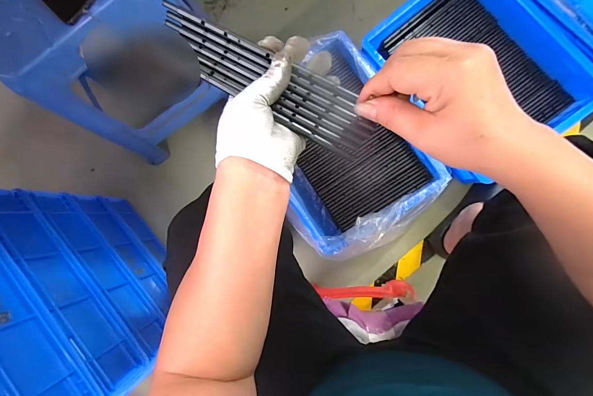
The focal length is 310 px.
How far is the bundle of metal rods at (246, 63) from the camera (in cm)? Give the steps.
Opposite edges: (165, 23), (376, 130)
Real size ≈ 22.2 cm
Size in the image = √((376 − 165)² + (130 − 23)²) = 237 px
Depth = focal length × real size / size in the image = 310 × 22.2 / 237 = 29.0 cm
